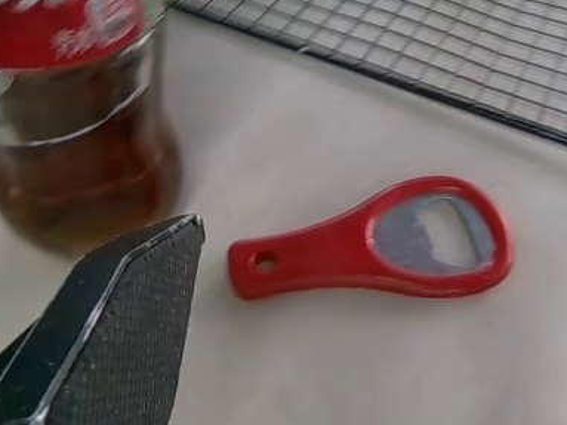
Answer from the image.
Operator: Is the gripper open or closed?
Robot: Unclear; only one finger is visible
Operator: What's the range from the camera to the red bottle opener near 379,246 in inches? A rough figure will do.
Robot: 7
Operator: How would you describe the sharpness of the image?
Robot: The image is somewhat soft and blurred.
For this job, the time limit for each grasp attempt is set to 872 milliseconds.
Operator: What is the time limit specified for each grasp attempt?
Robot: 872 milliseconds
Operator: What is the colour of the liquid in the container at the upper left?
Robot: Brown
